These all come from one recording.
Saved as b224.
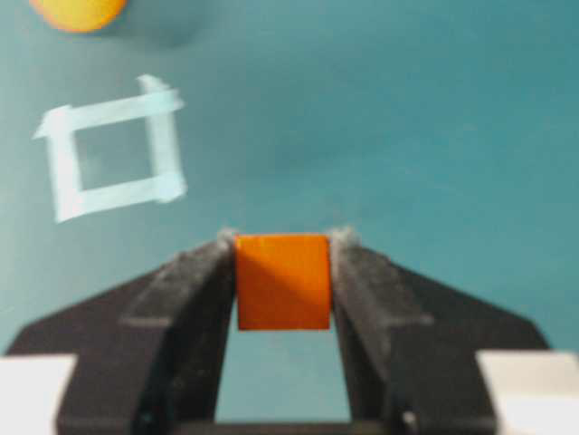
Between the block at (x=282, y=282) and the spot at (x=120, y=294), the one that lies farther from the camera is the block at (x=282, y=282).
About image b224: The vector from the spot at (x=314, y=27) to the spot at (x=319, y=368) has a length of 182 millimeters.
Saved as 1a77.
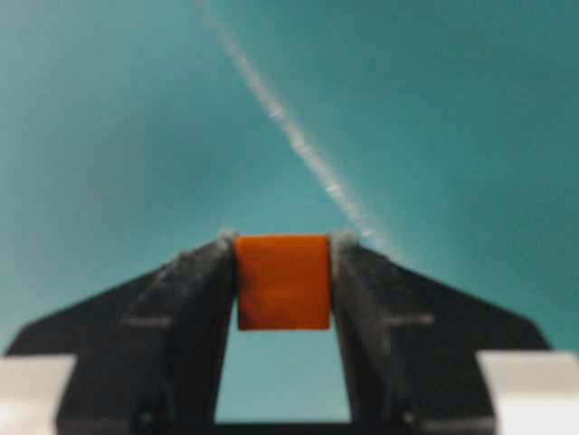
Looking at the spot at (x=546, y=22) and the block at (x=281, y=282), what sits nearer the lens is the block at (x=281, y=282).
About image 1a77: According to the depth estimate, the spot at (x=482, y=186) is 301 millimeters from the camera.
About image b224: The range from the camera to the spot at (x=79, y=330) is 89 millimeters.
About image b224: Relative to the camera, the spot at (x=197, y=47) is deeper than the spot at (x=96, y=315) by 224 millimeters.
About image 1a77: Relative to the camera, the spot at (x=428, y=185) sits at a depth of 307 millimeters.
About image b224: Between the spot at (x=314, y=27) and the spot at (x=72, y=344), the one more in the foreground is the spot at (x=72, y=344).
